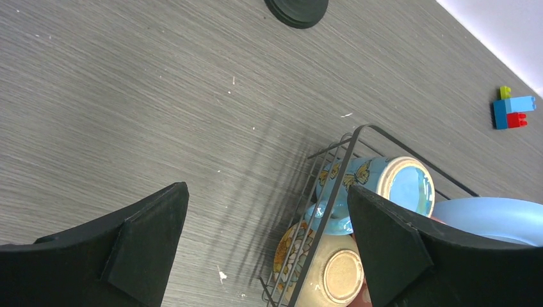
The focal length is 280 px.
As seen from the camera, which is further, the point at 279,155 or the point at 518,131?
the point at 518,131

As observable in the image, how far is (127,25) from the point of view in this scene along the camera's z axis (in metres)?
0.312

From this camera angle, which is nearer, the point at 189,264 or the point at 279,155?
the point at 189,264

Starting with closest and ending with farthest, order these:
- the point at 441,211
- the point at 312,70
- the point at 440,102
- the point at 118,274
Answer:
1. the point at 118,274
2. the point at 441,211
3. the point at 312,70
4. the point at 440,102

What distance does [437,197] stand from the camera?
51.1 centimetres

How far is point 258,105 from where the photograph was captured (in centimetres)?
37.3

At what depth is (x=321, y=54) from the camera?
42.4 cm

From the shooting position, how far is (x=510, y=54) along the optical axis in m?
0.641

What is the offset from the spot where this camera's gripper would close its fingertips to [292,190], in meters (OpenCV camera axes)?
(0.033, 0.032, 0.236)

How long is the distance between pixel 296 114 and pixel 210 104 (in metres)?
0.123

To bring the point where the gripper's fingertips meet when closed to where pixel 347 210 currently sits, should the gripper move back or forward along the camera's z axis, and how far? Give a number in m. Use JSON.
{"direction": "forward", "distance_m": 0.132}

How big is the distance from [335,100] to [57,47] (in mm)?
354

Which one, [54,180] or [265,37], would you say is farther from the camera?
[265,37]

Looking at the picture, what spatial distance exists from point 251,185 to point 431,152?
36.2 cm

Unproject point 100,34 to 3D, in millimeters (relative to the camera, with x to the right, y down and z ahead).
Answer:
(-188, -131, 300)

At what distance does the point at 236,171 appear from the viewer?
0.353 metres

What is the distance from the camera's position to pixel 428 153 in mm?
511

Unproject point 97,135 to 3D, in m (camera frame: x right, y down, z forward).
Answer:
(-0.185, -0.020, 0.292)

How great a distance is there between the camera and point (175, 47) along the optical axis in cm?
33.3

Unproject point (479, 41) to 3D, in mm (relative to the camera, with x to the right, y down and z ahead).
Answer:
(468, -253, 614)

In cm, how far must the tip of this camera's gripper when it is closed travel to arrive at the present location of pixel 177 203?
4.5

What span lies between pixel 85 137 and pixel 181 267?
0.578ft

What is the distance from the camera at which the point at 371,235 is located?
113 millimetres

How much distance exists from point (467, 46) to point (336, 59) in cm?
36.8

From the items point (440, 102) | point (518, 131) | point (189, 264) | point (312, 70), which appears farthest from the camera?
point (518, 131)

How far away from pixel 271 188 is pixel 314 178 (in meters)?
0.070

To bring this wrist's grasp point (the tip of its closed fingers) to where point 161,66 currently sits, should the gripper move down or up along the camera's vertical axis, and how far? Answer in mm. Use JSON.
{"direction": "up", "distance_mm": 121}
